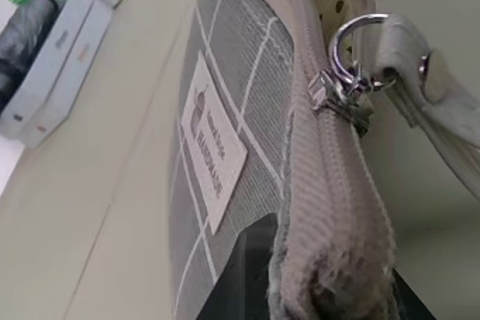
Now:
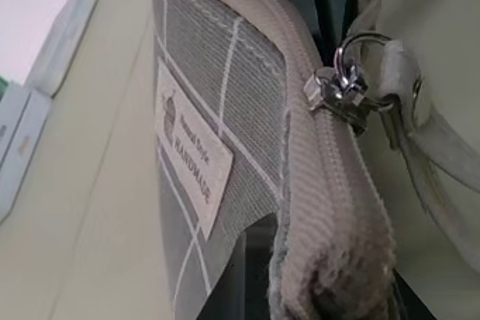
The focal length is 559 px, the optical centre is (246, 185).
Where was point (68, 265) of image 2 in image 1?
[124, 164]
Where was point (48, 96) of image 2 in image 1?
[110, 6]
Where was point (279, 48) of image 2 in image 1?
moved
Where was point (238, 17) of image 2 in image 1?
moved
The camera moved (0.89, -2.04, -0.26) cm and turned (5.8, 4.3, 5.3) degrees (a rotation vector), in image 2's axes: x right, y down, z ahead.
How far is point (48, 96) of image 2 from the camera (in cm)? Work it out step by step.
Same point in image 1: (110, 6)
Lens distortion: small
Corrected for the turn = (110, 6) rotated by (-5.8, -4.3, -5.3) degrees = (55, 78)
Shift in y = 78 − 96 = -18 px
Pixels from centre = 78 − 185 = -107 px
Depth = (focal length × move down − pixels from centre × move ahead) / shift = (559 × (-2.04) − (-107) × (-0.26)) / (-18) = (-1140.36 − 27.82) / (-18) = -1168.18 / (-18) = 64.9 cm
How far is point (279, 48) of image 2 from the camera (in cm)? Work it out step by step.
Same point in image 1: it moved, so can't triangulate
Depth ≈ 9.4 cm
